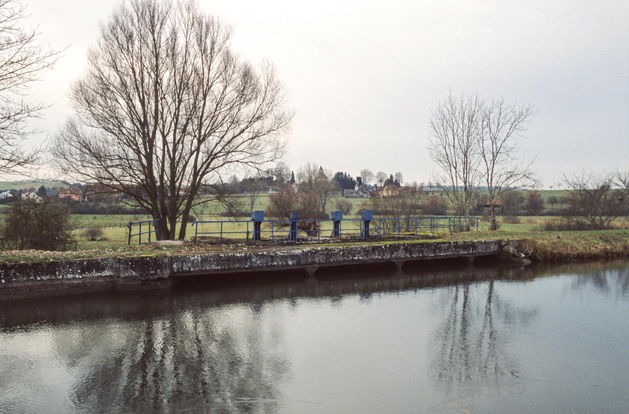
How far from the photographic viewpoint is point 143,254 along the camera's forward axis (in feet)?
40.9

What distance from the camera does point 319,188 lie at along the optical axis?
47406 mm

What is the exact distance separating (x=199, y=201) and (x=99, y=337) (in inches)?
450

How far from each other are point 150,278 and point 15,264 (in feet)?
10.5

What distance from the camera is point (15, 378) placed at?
6.58 metres

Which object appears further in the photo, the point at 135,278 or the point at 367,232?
the point at 367,232

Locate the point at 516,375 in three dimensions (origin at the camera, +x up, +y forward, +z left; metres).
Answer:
(-2.66, 6.91, -3.19)

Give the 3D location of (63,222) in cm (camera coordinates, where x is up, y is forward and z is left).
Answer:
(-57, 1600, 916)

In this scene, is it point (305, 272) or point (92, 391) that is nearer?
point (92, 391)

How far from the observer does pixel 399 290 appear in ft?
43.8

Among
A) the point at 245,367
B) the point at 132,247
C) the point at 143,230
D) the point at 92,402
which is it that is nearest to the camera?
the point at 92,402

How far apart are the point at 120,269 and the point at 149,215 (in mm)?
14596

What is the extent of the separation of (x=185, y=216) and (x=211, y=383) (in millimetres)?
13279

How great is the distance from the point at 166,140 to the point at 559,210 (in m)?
33.2

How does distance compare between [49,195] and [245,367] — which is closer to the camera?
[245,367]

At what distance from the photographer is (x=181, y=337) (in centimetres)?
850

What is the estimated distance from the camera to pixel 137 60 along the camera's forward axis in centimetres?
1758

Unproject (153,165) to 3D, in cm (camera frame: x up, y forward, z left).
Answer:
(175, 1841, 677)

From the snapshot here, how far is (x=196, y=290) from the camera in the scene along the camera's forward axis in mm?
12477

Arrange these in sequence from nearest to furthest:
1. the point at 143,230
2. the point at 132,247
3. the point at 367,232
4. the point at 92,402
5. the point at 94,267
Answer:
the point at 92,402
the point at 94,267
the point at 132,247
the point at 367,232
the point at 143,230

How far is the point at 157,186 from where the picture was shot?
1834 cm

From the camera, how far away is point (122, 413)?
557 centimetres

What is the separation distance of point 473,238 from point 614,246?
25.2ft
